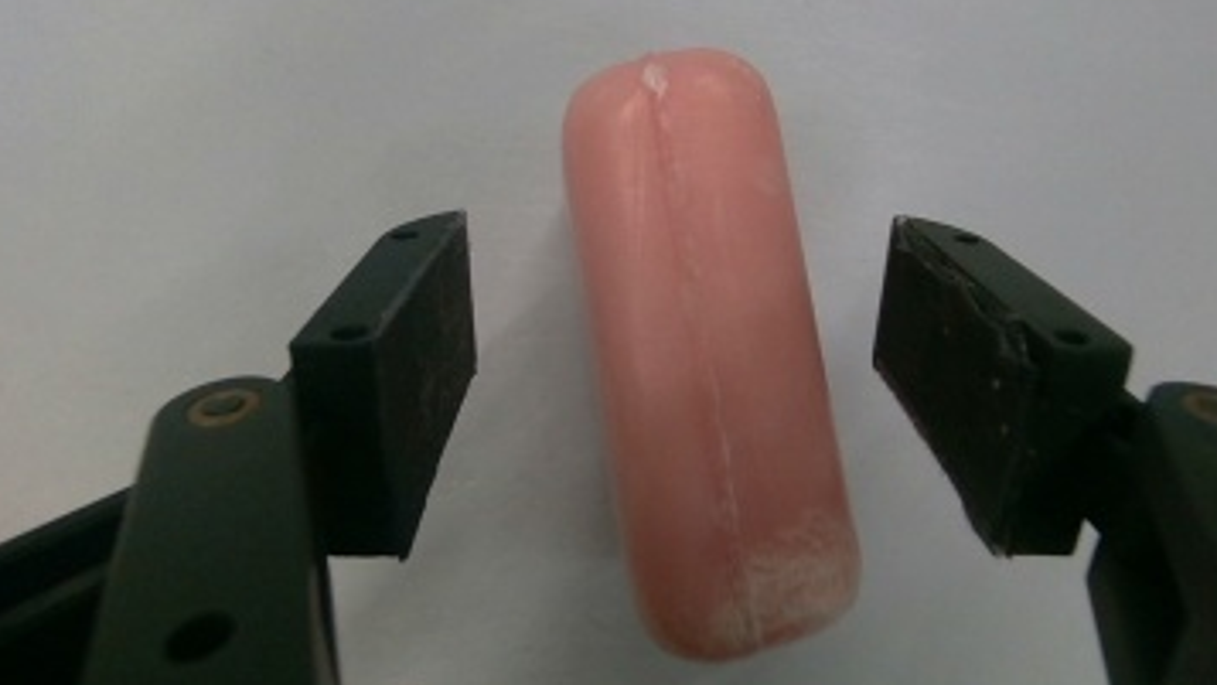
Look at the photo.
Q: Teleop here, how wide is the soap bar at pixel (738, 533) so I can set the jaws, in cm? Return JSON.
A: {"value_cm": 2.8}
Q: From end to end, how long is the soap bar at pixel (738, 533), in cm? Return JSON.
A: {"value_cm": 7.6}
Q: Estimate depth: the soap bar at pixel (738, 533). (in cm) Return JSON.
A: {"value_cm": 8.9}
